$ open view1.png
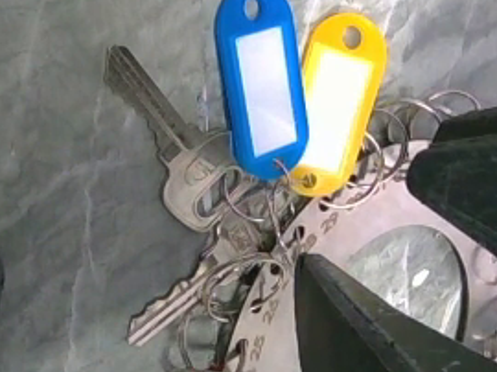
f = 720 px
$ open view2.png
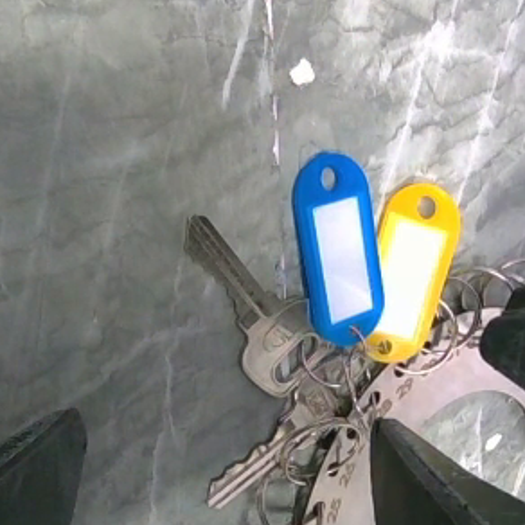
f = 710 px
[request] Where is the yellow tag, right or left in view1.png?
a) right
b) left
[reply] a)
